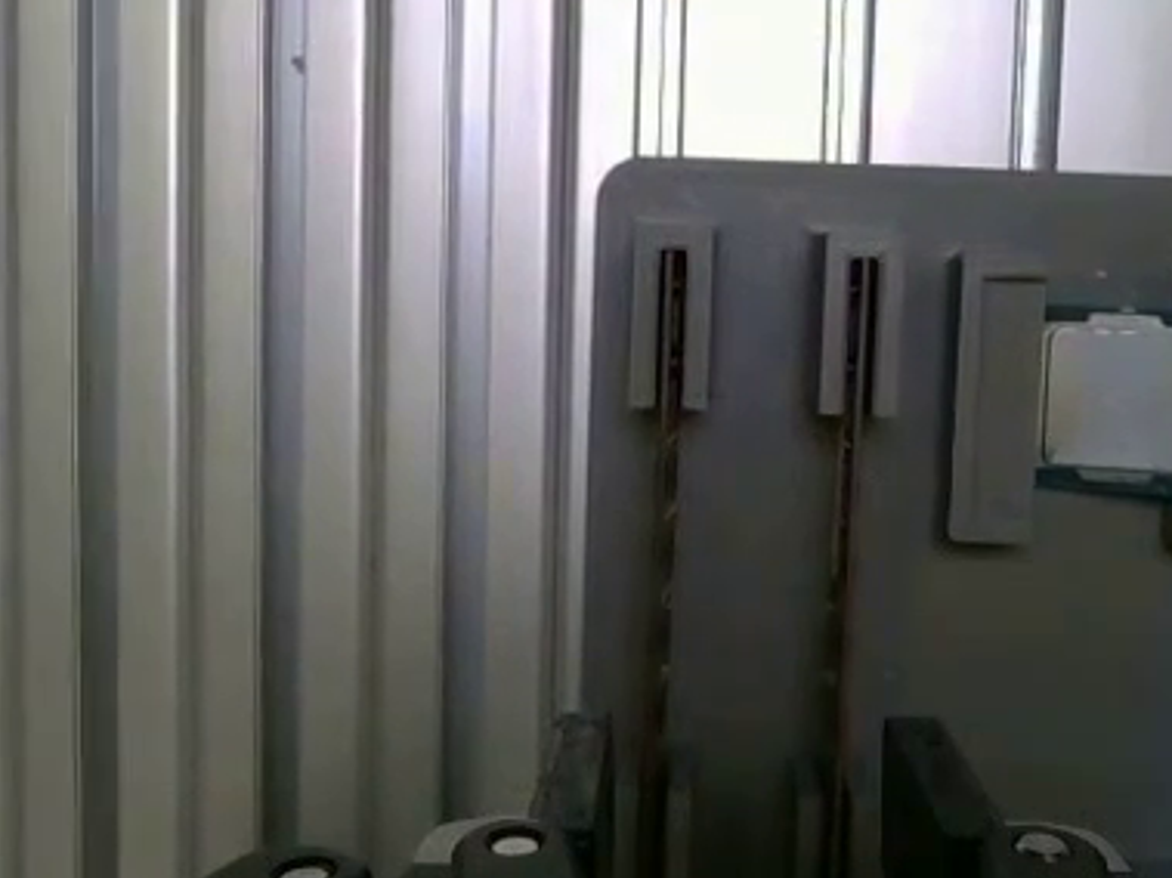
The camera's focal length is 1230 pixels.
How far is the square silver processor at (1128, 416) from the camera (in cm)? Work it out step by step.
True size ≈ 3.3 cm
Endpoints: (1128, 313), (1128, 480)
Apparent size = 480 − 313 = 167 px
Depth = focal length × true size / apparent size = 1230 × 3.3 / 167 = 24.3 cm
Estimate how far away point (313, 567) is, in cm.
26.2
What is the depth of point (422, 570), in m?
0.262
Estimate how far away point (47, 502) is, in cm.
26.2
